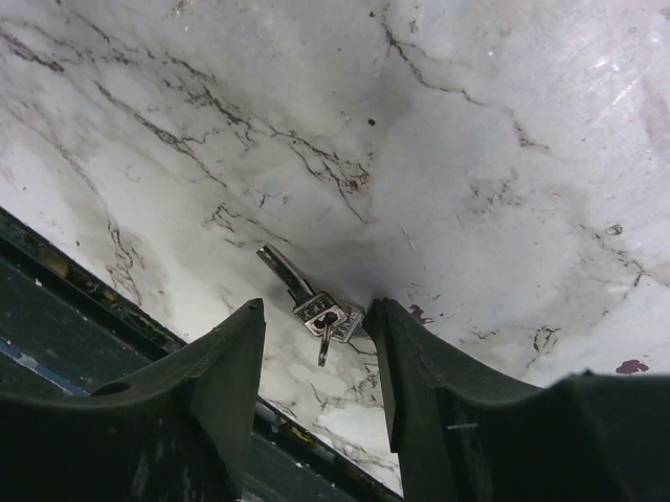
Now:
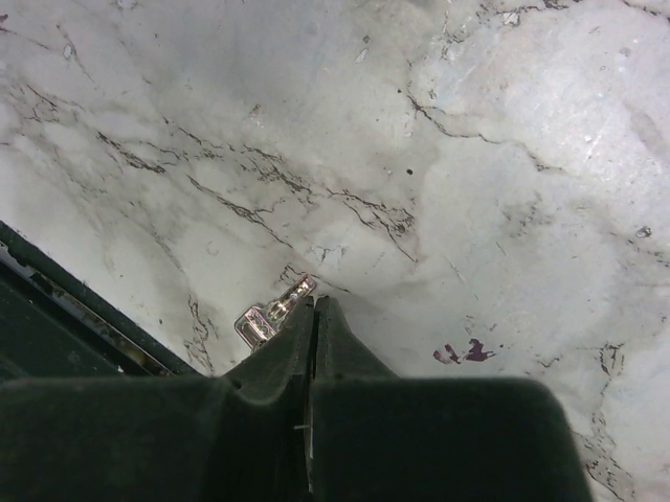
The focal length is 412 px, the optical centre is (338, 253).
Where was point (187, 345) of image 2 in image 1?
[111, 270]
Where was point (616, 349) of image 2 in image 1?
[551, 332]
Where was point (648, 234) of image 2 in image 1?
[618, 233]
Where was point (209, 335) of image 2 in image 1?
[134, 263]
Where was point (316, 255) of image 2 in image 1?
[254, 199]
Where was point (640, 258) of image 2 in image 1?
[601, 254]
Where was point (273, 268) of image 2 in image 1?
[205, 206]
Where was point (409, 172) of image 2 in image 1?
[371, 122]
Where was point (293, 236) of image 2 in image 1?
[228, 175]
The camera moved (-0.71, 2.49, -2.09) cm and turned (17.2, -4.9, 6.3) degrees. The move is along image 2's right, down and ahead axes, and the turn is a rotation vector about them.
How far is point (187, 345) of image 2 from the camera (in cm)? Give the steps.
Match in image 1: (111, 270)
Lens distortion: small
With the camera's turn undone = (111, 270) rotated by (-17.2, 4.9, -6.3) degrees = (152, 420)
Parallax in y = 420 - 345 = 75 px
Pixels from centre = 420 - 253 = 167 px
Depth = (focal length * move down - pixels from centre * move ahead) / parallax = (412 * 2.49 - 167 * (-2.09)) / 75 = (1025.88 - (-349.03)) / 75 = 1374.91 / 75 = 18.3 cm
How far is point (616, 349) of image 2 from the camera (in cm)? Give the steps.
Match in image 1: (551, 332)
Lens distortion: small
With the camera's turn undone = (551, 332) rotated by (-17.2, 4.9, -6.3) degrees = (640, 449)
Parallax in y = 449 - 349 = 100 px
Pixels from centre = 449 - 253 = 196 px
Depth = (focal length * move down - pixels from centre * move ahead) / parallax = (412 * 2.49 - 196 * (-2.09)) / 100 = (1025.88 - (-409.64)) / 100 = 1435.52 / 100 = 14.4 cm
